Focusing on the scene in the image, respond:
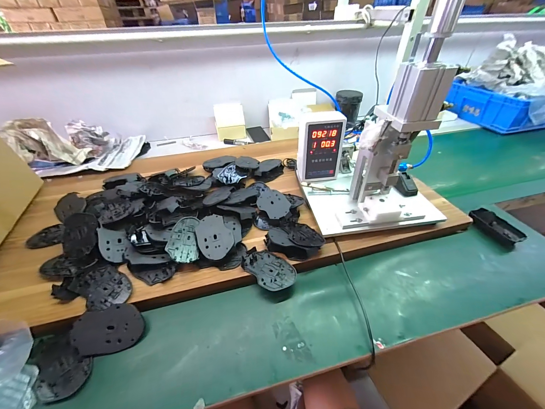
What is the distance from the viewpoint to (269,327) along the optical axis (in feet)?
1.353

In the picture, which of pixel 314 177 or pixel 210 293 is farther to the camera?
pixel 314 177

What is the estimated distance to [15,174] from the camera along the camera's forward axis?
1.978ft

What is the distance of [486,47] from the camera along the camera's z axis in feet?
3.519

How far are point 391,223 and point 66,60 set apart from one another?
43.47 inches

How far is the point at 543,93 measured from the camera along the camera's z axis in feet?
2.876

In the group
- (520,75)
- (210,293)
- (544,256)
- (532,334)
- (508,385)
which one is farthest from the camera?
(520,75)

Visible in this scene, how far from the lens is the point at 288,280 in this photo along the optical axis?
450 mm

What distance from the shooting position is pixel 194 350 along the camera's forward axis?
389mm

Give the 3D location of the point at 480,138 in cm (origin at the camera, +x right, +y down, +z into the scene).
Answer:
(100.4, -31.9, 111.1)

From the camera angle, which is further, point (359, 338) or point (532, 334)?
point (532, 334)

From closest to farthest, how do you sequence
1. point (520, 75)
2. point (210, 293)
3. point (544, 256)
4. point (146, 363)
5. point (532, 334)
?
point (146, 363) → point (210, 293) → point (544, 256) → point (532, 334) → point (520, 75)

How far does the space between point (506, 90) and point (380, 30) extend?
604 mm

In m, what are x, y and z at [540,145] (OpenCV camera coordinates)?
(1.124, -0.247, 0.963)

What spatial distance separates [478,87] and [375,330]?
1249mm

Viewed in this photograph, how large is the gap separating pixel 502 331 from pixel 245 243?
3.263 ft

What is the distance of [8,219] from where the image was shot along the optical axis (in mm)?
563

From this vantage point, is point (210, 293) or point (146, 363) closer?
point (146, 363)

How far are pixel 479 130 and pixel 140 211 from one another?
144.6cm

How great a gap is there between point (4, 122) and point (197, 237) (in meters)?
0.748

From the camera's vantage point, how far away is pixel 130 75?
89.9 cm

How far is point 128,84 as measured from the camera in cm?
90.8

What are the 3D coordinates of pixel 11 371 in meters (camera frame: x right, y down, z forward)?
(-0.359, 0.229, 0.316)
